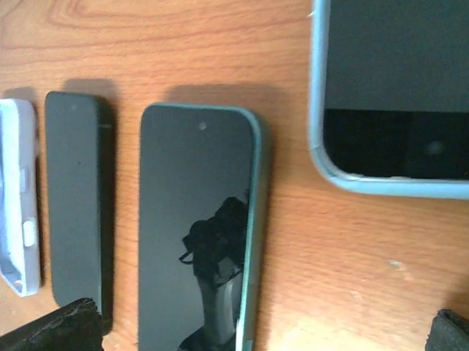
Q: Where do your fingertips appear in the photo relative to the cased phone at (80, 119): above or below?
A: below
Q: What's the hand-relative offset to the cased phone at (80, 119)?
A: left by 104 millimeters, up by 27 millimeters and forward by 116 millimeters
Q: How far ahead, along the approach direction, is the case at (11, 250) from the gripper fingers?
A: 175 millimeters
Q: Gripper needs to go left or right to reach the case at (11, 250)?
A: left
